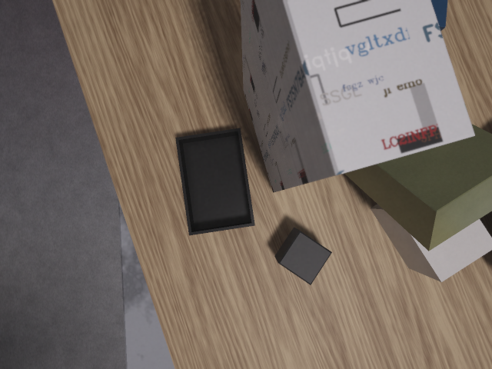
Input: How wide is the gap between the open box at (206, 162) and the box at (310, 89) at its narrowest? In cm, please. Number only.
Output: 1.3
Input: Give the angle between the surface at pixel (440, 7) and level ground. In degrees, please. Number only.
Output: 0
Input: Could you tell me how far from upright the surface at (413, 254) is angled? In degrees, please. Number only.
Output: 0
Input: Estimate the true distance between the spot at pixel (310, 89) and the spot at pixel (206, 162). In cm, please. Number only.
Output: 19.1
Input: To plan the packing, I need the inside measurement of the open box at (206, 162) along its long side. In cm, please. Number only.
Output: 7.7
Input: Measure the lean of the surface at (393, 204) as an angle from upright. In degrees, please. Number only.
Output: 0
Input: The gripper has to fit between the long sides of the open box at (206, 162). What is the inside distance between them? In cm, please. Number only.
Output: 5.0
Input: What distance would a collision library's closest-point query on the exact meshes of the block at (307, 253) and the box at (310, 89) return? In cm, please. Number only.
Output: 3.4
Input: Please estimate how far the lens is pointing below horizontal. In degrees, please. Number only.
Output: 87
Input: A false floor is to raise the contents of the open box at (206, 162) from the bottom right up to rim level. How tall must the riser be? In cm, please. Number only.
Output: 1.6
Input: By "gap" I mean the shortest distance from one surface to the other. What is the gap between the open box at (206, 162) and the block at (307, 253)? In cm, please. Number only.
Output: 3.0
